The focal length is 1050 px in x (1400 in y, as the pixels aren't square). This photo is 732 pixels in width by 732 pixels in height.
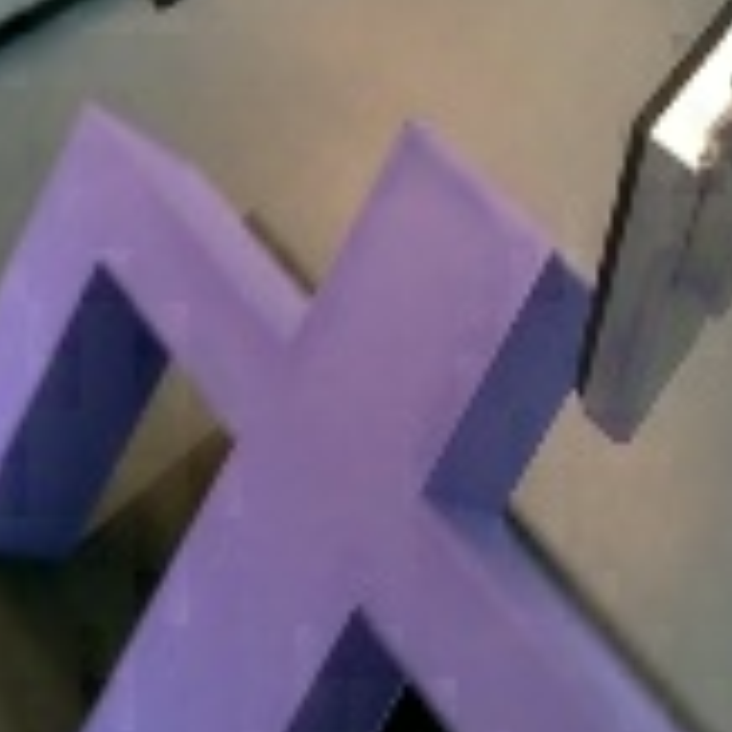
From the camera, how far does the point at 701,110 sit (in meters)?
0.114

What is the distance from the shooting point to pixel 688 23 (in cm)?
33.0

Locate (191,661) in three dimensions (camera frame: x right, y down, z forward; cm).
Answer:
(-2.8, 3.5, 16.7)

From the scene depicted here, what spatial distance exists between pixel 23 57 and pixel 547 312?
0.227 m

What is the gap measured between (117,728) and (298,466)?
0.047 meters

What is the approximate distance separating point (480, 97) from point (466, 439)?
173mm

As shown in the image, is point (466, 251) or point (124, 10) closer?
point (466, 251)

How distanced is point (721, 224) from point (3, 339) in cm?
13.8

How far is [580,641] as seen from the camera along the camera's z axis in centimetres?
15.6

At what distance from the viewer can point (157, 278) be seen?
0.183 meters

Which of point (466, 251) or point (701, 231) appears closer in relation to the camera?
point (701, 231)

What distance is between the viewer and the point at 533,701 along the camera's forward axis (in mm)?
139

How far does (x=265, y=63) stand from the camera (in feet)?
1.057

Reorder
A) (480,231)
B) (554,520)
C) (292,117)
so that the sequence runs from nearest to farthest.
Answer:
(480,231), (554,520), (292,117)

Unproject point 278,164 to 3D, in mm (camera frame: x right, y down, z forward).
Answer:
(-25, -43, 299)

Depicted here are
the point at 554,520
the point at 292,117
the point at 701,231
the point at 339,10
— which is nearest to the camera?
the point at 701,231

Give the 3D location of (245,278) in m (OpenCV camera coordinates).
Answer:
(-0.021, -0.011, 0.179)

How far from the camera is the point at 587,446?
24.8cm

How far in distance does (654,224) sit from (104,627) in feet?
0.456

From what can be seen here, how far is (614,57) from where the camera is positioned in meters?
0.321

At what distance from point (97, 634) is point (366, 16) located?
182 mm

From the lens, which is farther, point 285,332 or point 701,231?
point 285,332

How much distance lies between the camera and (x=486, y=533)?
0.161 metres
